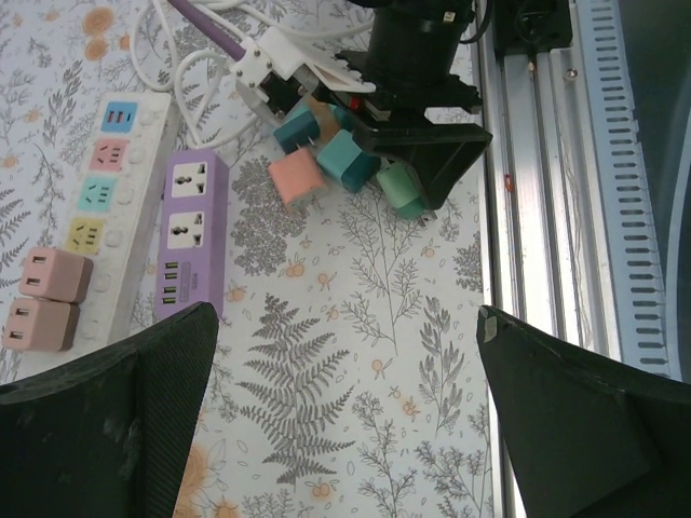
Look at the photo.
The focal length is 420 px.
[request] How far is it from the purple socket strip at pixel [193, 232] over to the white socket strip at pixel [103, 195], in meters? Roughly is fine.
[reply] 0.11 m
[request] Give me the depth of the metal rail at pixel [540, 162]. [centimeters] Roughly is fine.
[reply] 38 cm
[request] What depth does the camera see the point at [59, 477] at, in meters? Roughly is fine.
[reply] 0.07 m
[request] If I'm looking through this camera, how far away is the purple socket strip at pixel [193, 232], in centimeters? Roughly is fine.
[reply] 38 cm
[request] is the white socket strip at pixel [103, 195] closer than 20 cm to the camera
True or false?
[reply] false
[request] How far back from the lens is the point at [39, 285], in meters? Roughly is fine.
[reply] 0.33 m
